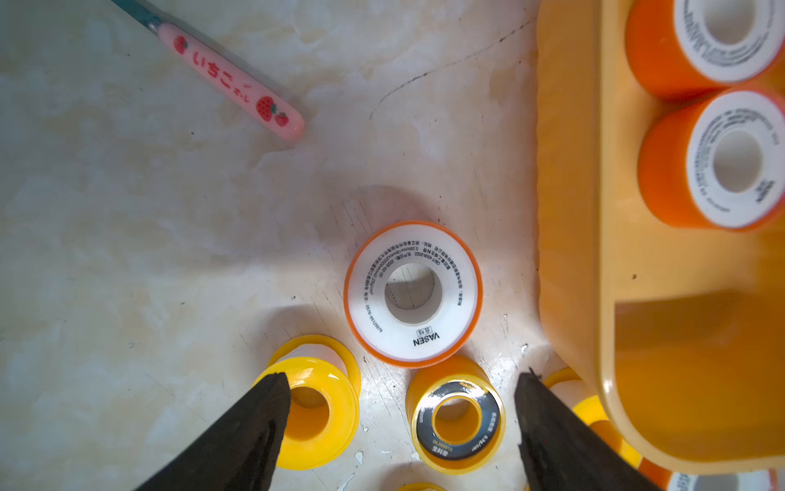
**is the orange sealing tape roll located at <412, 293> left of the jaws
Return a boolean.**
False

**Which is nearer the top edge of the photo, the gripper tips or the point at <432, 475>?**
The gripper tips

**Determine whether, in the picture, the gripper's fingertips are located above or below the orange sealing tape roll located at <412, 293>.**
Below

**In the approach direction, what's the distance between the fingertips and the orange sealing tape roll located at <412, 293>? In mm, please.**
69

